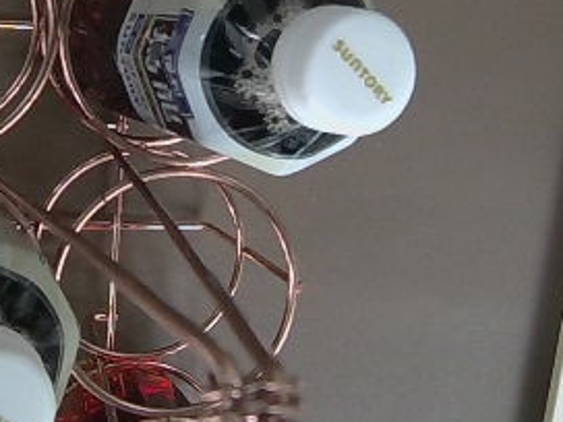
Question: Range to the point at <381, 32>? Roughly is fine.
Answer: about 9 inches

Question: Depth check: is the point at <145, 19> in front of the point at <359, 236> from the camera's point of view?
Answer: yes

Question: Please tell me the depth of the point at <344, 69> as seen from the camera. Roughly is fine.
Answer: about 9 inches

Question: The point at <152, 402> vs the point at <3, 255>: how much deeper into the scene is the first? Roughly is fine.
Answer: about 5 inches

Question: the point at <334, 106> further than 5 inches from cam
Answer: yes

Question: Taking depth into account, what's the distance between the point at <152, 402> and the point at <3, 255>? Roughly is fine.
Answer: about 6 inches

